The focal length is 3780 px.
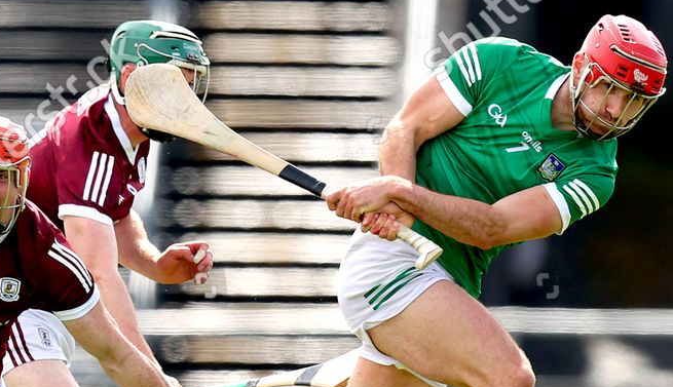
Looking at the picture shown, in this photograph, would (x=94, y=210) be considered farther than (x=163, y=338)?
No

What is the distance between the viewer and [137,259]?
1372 centimetres

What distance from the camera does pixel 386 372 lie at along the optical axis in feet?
39.9

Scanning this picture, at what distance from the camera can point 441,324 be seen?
38.4 ft

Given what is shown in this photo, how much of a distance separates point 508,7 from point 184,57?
86.6 feet

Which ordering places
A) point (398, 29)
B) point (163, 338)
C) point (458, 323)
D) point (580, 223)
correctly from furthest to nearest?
point (580, 223)
point (398, 29)
point (163, 338)
point (458, 323)

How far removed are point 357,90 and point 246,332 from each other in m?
5.82

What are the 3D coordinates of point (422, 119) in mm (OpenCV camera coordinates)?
(278, -238, 12207)

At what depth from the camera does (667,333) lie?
86.0ft

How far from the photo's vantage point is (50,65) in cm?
3261

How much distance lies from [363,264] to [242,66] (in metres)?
20.0

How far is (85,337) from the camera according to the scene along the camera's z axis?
36.8ft

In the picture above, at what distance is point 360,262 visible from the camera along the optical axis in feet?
40.1

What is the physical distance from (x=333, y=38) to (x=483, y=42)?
20294mm

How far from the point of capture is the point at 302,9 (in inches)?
1300

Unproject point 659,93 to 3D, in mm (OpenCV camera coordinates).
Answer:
(995, -307, 11702)

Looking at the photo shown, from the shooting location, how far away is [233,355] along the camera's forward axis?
26236 millimetres

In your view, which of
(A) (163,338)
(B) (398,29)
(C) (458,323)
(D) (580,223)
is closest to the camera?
(C) (458,323)

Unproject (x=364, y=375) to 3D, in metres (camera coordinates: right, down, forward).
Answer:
(0.09, 0.59, 12.25)

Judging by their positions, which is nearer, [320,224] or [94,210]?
[94,210]

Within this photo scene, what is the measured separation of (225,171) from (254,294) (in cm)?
208

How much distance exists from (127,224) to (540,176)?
2094 millimetres

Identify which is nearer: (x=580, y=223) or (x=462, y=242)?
(x=462, y=242)
